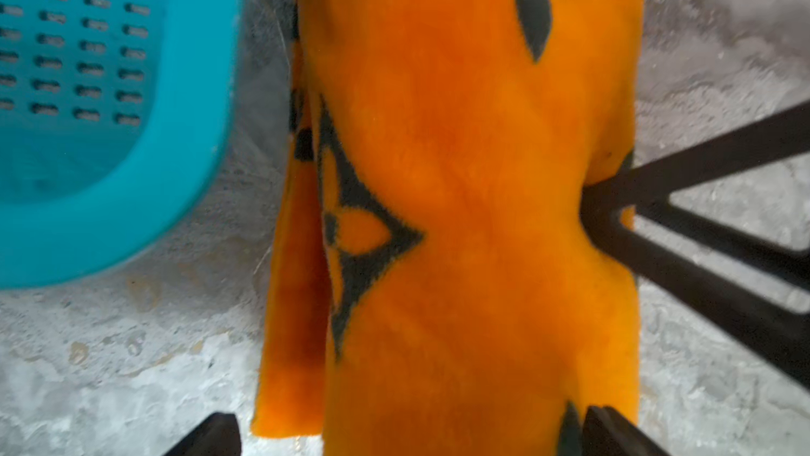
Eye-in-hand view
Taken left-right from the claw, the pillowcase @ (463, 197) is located 1.3 cm right.
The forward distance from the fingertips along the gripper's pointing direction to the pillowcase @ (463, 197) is 2.5 cm.
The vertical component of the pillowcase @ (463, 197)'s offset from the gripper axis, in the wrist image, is 4.7 cm up.
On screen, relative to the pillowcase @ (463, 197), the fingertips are lower.
